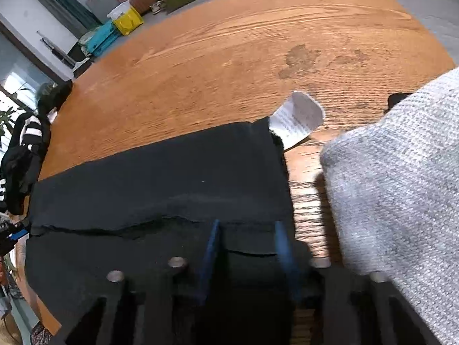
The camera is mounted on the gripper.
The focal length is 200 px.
(1) What would you say the width of the white paper tag at pixel [296, 119] is?
Solution: Around 40 mm
(2) Estimate how far from the lens the round wooden table at pixel [242, 44] is.
Solution: Around 218 mm
